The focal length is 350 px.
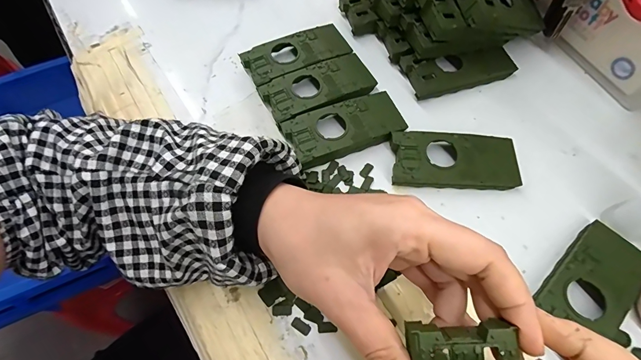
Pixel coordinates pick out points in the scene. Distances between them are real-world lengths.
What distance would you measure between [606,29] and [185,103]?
0.396 m

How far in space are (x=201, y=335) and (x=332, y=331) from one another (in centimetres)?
9.5

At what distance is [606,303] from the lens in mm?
235

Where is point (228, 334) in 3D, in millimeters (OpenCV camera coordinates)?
(-66, 111, 249)

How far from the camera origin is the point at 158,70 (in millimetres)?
359

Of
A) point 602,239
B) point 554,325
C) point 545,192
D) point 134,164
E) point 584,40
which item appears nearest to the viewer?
point 554,325

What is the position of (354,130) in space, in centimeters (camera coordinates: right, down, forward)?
(2.9, -4.3, 29.9)

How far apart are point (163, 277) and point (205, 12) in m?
0.302

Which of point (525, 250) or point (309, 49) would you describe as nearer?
point (525, 250)

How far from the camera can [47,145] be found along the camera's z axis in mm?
233

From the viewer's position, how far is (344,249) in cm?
16.0

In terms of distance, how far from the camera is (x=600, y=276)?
243mm

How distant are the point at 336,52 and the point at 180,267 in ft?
0.800

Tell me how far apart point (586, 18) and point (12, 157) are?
1.562 feet

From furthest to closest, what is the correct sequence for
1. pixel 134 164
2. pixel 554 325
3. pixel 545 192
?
pixel 545 192 → pixel 134 164 → pixel 554 325

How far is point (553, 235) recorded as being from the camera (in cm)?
27.6

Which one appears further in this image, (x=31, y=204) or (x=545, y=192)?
(x=545, y=192)

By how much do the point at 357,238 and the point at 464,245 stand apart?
0.152 feet

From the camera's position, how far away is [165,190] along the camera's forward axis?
7.77 inches

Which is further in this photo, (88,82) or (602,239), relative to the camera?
(88,82)

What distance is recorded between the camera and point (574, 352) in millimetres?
142

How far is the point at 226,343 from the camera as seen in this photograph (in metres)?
0.247

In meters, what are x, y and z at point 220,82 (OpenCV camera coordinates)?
(-0.101, -0.099, 0.350)
